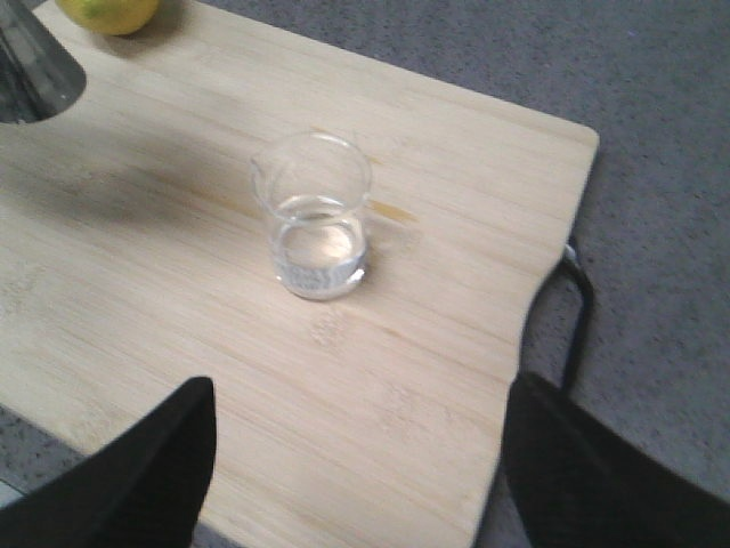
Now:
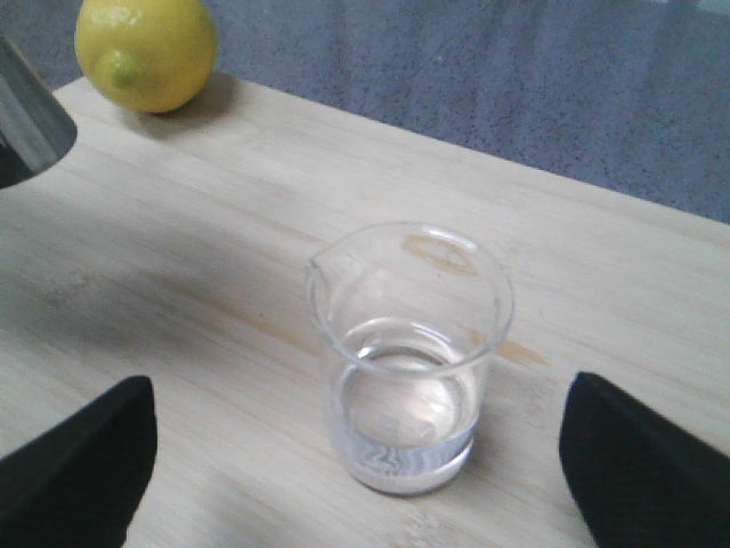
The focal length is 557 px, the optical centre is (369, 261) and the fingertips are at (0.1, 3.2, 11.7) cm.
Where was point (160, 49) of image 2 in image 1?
out of view
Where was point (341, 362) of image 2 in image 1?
[279, 223]
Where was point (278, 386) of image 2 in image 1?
[239, 242]
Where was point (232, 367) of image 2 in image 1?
[207, 231]
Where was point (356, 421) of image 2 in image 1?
[290, 258]
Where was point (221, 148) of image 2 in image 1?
[178, 65]
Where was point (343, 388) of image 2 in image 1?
[282, 240]
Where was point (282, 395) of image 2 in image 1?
[242, 247]
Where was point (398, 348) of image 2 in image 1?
[314, 214]
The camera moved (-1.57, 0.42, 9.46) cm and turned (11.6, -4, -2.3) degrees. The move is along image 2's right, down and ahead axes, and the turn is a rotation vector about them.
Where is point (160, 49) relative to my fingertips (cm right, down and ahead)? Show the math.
Same point in image 1: out of view, so can't triangulate
Estimated depth ≈ 27.2 cm
Right of the camera ≈ -10.1 cm
Down from the camera ≈ -10.2 cm
From the fingertips = (right, down, depth) - fingertips = (-10.1, -10.2, 27.2) - (0.1, 3.2, 11.7) = (-10.2, -13.4, 15.5) cm
Between the fingers? no
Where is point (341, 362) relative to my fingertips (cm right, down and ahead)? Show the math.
Same point in image 1: (279, 223)
Lens distortion: small
Without the rotation = (279, 223) rotated by (-11.6, 4, 2.3) degrees = (318, 333)
Shift in y = 333 - 362 = -29 px
Pixels from centre = 333 - 261 = 72 px
Depth = (focal length × move down - pixels from centre × move ahead) / shift = (557 × 0.42 - 72 × 9.46) / (-29) = (233.94 - 681.12) / (-29) = -447.18 / (-29) = 15.4 cm
Right of the camera = (x - centre x) × depth / focal length = (341 - 369) × 15.4 / 557 = -0.8 cm
Down from the camera = (y - centre y) × depth / focal length = (362 - 261) × 15.4 / 557 = 2.8 cm
From the fingertips = (right, down, depth) - fingertips = (-0.8, 2.8, 15.4) - (0.1, 3.2, 11.7) = (-0.9, -0.4, 3.7) cm
Between the fingers? no
